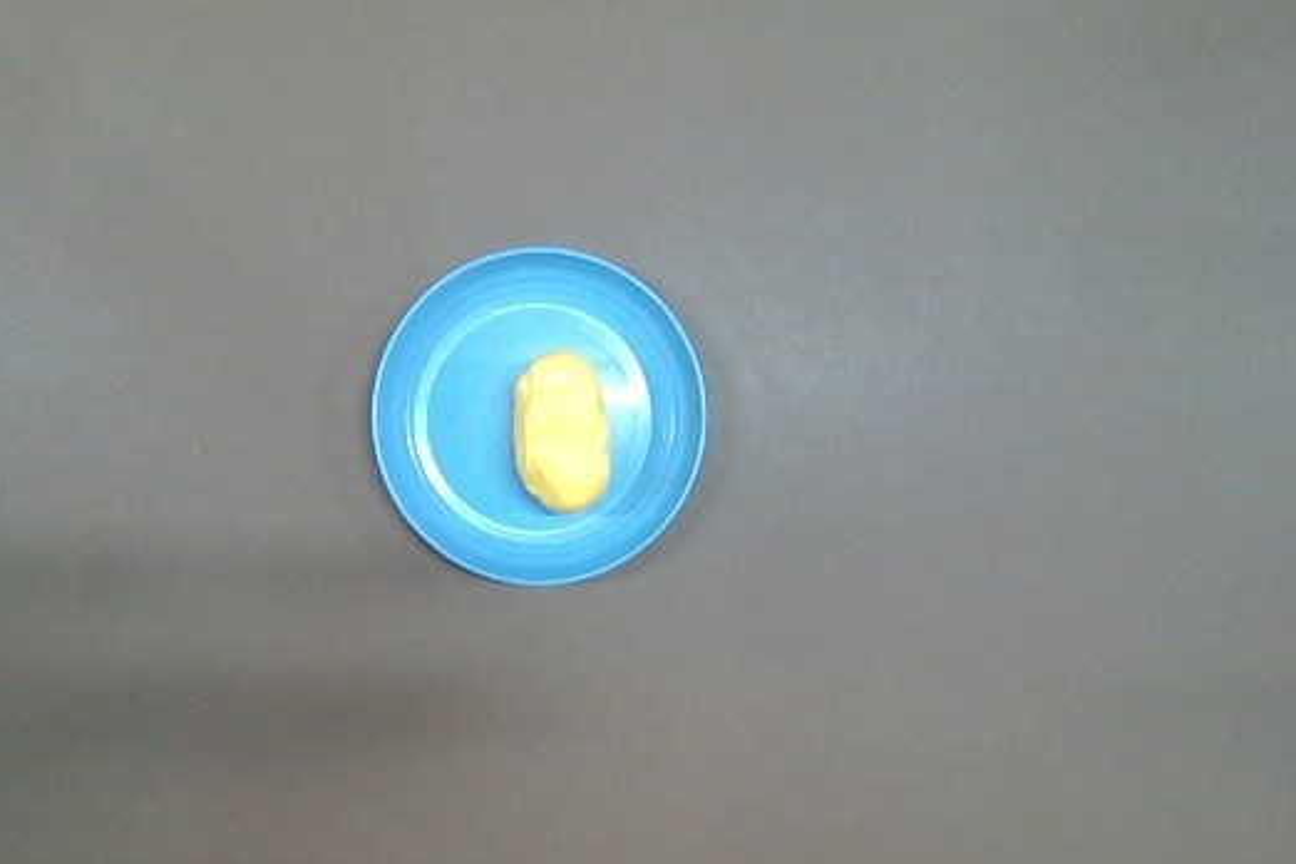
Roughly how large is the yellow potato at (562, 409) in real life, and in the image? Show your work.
Real size ≈ 9.1 cm
Edges: (562, 351), (562, 512)
Apparent size = 512 - 351 = 161 px
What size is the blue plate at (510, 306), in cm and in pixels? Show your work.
Real size ≈ 19.7 cm
Edges: (540, 249), (540, 584)
Apparent size = 584 - 249 = 335 px
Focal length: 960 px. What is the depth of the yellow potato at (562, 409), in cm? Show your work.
Distance from the camera = focal length * real size / apparent size = 960 * 9.1 / 161 = 54.3 cm
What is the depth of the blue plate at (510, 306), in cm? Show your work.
Distance from the camera = focal length * real size / apparent size = 960 * 19.7 / 335 = 56.5 cm
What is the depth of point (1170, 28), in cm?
56.5
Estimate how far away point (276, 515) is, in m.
0.595
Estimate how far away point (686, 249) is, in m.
0.578
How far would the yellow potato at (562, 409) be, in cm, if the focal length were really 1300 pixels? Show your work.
Distance from the camera = focal length * real size / apparent size = 1300 * 9.1 / 161 = 73.5 cm
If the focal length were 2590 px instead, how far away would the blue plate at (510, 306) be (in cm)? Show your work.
Distance from the camera = focal length * real size / apparent size = 2590 * 19.7 / 335 = 152.3 cm
